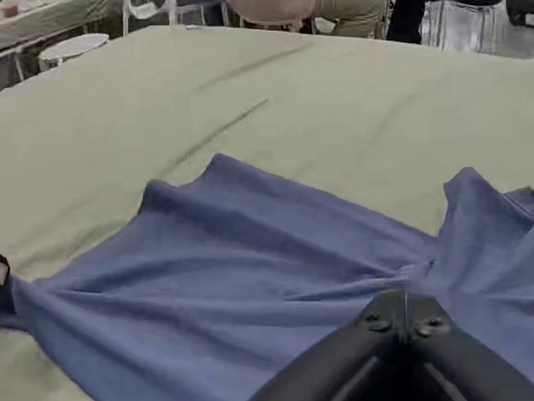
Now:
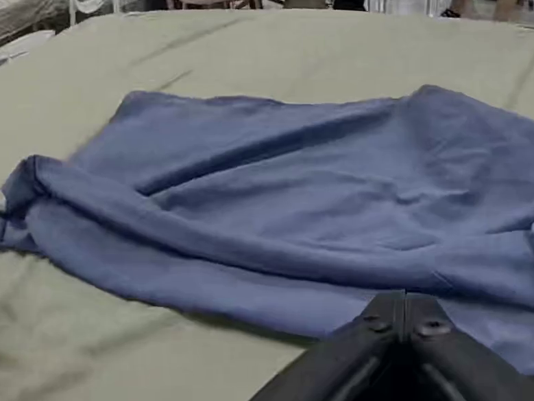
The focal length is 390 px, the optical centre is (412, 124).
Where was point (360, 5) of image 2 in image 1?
[415, 30]
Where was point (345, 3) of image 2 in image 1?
[400, 26]
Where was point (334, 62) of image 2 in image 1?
[414, 106]
